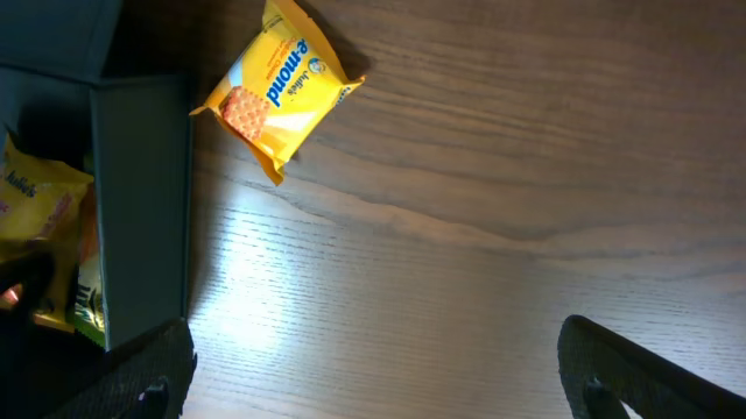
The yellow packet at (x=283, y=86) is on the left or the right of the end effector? Left
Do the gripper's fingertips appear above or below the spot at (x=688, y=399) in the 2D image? Above
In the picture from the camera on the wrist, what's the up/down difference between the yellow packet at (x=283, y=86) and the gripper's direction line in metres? 0.048 m up
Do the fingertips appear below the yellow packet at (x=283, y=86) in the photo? Yes
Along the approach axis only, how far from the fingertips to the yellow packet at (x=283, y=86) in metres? About 0.124 m
